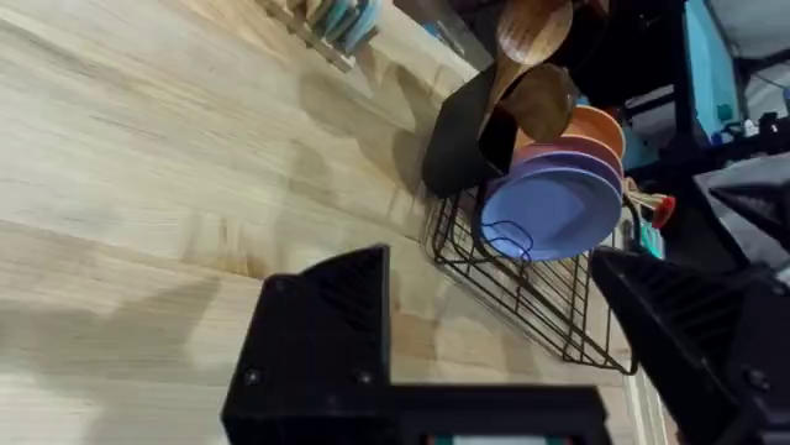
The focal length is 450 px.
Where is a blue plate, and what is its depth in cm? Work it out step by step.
Position in the image: (549, 216)
Endpoints: (484, 207), (620, 207)
Size in pixels = 620 - 484 = 136 px
Physical size ~ 17.4 cm
Depth = focal length * physical size / size in pixels = 450 * 17.4 / 136 = 57.6 cm
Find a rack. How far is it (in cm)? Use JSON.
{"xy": [572, 335], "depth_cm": 74.8}
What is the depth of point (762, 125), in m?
1.670
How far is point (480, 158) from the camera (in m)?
0.460
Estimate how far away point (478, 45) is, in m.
2.369
